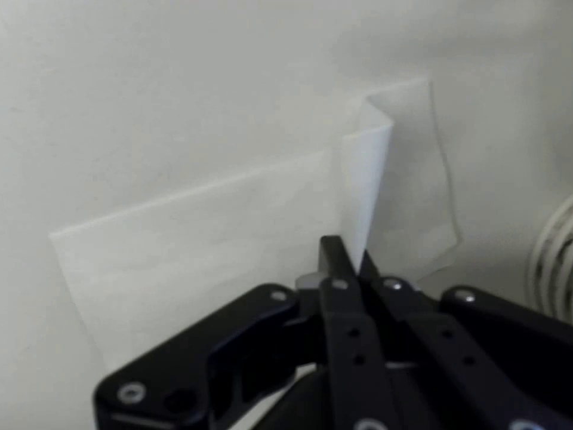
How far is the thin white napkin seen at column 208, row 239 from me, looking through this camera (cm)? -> 18.4 cm
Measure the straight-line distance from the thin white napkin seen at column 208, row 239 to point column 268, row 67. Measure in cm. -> 7.4 cm
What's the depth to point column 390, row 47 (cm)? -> 17.1 cm
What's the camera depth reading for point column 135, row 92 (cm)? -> 16.8 cm
